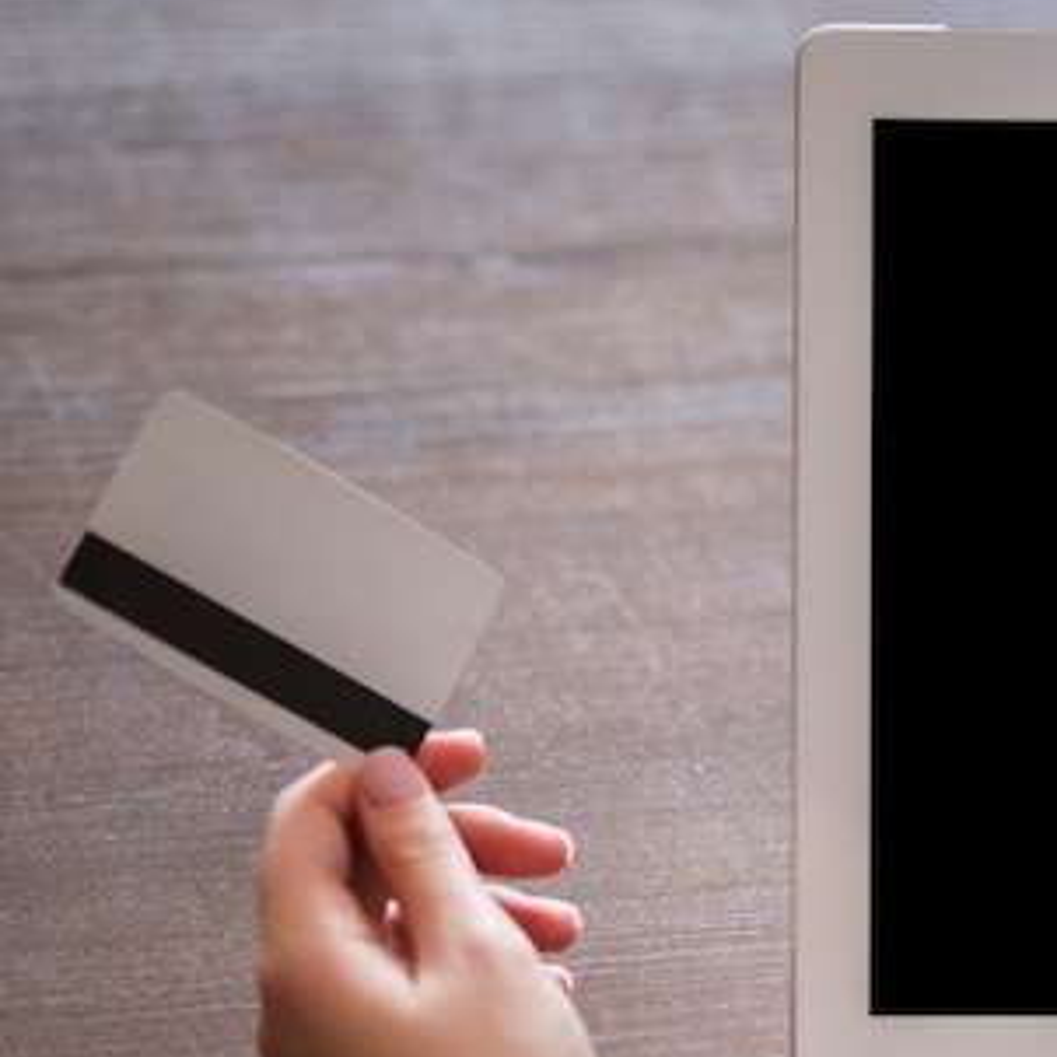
The real-world length of the white credit card seen at (278, 586) comes to approximately 85 mm.
The real-world length of the credit card magnetic stripe seen at (236, 645) comes to approximately 85 mm.
Width-wise, the credit card magnetic stripe seen at (236, 645) comes in at 13 mm.
In the real scene, the credit card magnetic stripe seen at (236, 645) and the white credit card seen at (278, 586) are separated by 16 mm, point to point.
The credit card magnetic stripe seen at (236, 645) has a depth from the camera of 862 mm.
